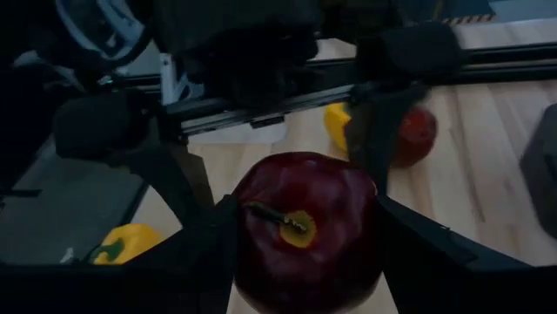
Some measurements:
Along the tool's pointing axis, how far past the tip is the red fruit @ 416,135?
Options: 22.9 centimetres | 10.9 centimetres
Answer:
22.9 centimetres
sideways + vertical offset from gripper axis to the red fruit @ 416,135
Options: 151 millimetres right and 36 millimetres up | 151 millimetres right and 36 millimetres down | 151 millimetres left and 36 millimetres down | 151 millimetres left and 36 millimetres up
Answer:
151 millimetres right and 36 millimetres down
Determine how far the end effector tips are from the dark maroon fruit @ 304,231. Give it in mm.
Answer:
18 millimetres
